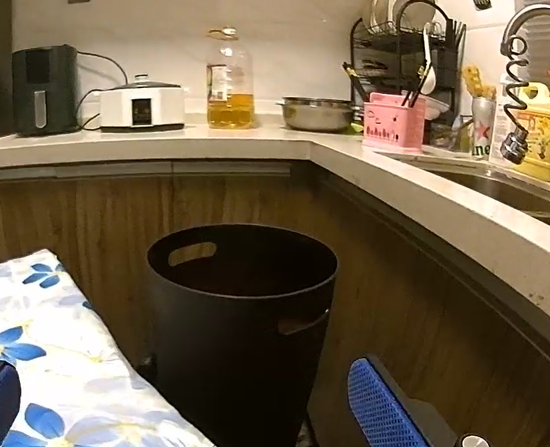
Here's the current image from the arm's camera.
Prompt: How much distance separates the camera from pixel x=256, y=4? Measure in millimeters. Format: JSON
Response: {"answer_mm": 1385}

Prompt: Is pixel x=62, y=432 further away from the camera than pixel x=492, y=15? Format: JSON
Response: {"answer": false}

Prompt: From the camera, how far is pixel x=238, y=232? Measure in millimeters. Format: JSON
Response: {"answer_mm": 573}

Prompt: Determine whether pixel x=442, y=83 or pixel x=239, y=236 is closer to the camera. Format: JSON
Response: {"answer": "pixel x=239, y=236"}

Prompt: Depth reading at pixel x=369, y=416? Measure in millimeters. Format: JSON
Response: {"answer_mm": 103}

